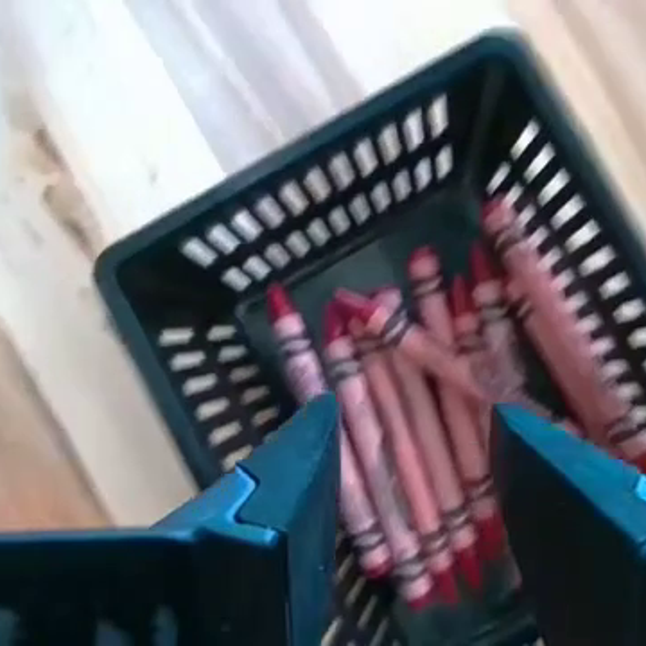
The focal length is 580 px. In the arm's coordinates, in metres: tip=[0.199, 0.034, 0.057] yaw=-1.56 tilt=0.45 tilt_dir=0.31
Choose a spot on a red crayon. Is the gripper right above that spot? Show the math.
Red crayon: pixel (413, 582)
Where the gripper would land: (441, 401)
Error right in the picture ≈ -0.009 m
Error up in the picture ≈ -0.051 m
Picture right, in the arm's axes = (cos(yaw), sin(yaw)) = (cos(-1.56), sin(-1.56)) = (0.011, -1.000)
Picture up, in the arm's axes = (-sin(yaw), cos(yaw)) = (1.000, 0.011)
Move = error right · picture right + error up · picture up = -0.009 · (0.011, -1.000) + (-0.051) · (1.000, 0.011) = (-0.051, 0.008) m
Target = tip + move = (0.199, 0.034) + (-0.051, 0.008) = (0.148, 0.042) m
Distance to move = √((-0.051)² + 0.008²) = 0.052 m
Lined up (within 0.02 m)? 0.052 ≥ 0.02, so no
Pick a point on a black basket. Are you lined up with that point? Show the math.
Black basket: pixel (374, 189)
Where the gripper would land: (441, 401)
Error right in the picture ≈ -0.018 m
Error up in the picture ≈ 0.058 m
Picture right, in the arm's axes = (cos(yaw), sin(yaw)) = (cos(-1.56), sin(-1.56)) = (0.011, -1.000)
Picture up, in the arm's axes = (-sin(yaw), cos(yaw)) = (1.000, 0.011)
Move = error right · picture right + error up · picture up = -0.018 · (0.011, -1.000) + 0.058 · (1.000, 0.011) = (0.058, 0.019) m
Target = tip + move = (0.199, 0.034) + (0.058, 0.019) = (0.257, 0.053) m
Distance to move = √(0.058² + 0.019²) = 0.061 m
Lined up (within 0.02 m)? 0.061 ≥ 0.02, so no
